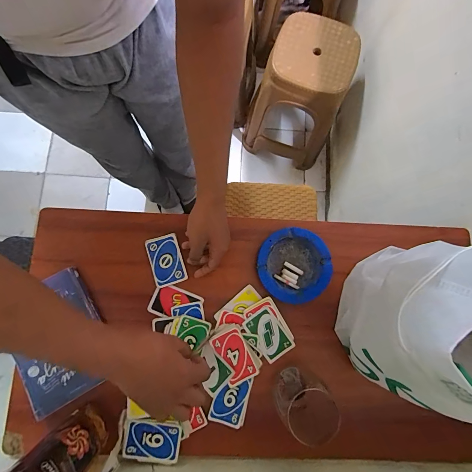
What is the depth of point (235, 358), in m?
0.464
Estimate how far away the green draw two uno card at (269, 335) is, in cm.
48.0
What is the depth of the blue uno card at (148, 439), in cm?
43.4
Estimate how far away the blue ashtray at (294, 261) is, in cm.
49.2
